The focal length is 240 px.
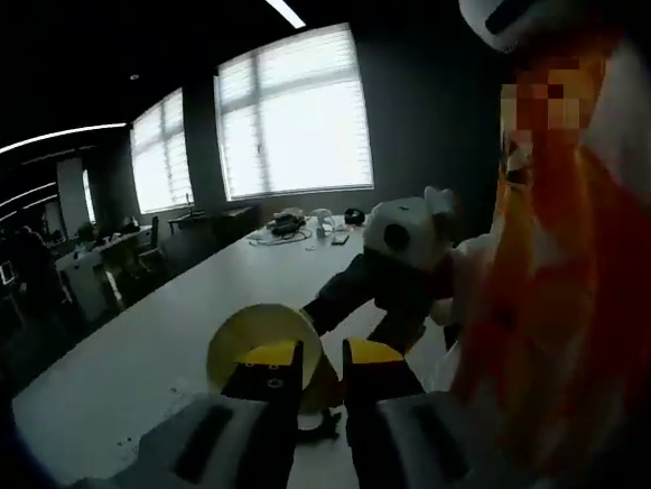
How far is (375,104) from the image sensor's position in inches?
71.80

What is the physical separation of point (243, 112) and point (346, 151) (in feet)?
4.230

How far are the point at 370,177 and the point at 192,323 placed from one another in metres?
1.946

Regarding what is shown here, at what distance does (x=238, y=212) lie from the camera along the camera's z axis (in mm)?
2296

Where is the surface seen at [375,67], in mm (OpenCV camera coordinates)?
(466, -1596, 1680)

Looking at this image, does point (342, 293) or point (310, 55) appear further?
point (310, 55)

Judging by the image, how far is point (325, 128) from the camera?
2.107 metres

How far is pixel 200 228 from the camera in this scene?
148.6 cm

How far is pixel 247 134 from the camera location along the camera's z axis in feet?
7.719

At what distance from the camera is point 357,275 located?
204 millimetres

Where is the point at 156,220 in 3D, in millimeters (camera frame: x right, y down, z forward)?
(-2091, -277, 2375)

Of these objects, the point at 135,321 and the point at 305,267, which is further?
the point at 305,267

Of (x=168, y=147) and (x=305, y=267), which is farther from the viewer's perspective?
(x=168, y=147)

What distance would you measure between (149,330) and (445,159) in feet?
7.549

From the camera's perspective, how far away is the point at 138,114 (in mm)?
2657

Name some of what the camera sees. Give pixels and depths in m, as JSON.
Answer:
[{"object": "cup", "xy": [250, 333], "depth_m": 0.121}]

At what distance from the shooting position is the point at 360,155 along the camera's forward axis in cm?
210.8

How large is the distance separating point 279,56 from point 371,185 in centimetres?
174.1
